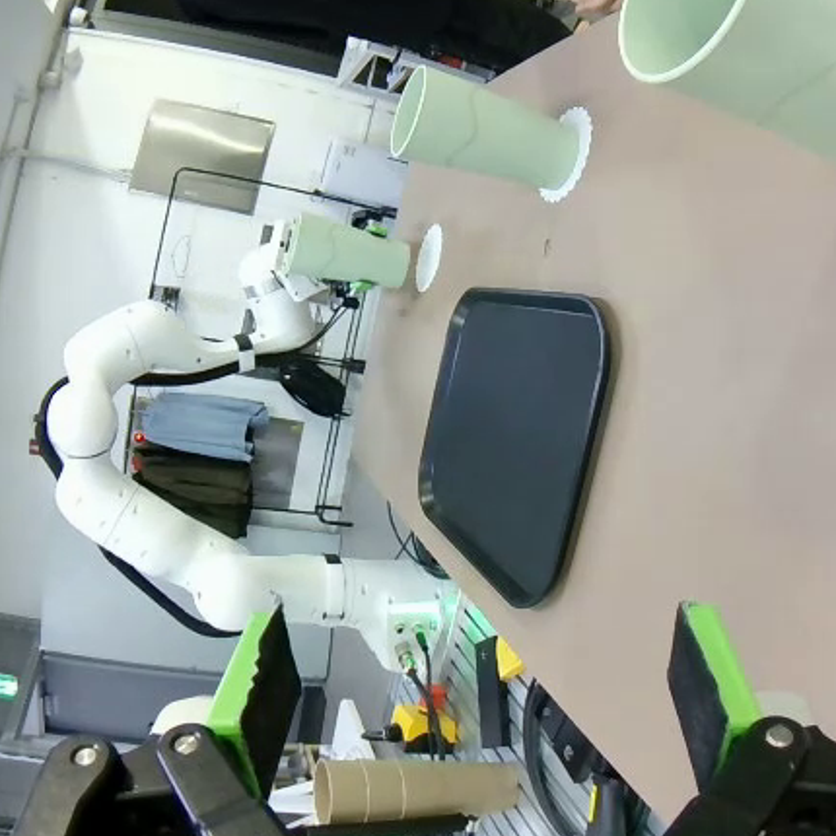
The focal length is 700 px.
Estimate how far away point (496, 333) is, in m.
0.719
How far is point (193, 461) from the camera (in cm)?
403.8
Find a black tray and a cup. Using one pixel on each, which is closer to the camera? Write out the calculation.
Black tray: pixel (527, 356), depth ≈ 64.3 cm
Cup: pixel (743, 26), depth ≈ 19.8 cm
Depths: 19.8 < 64.3
Answer: cup
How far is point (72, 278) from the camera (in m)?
3.746
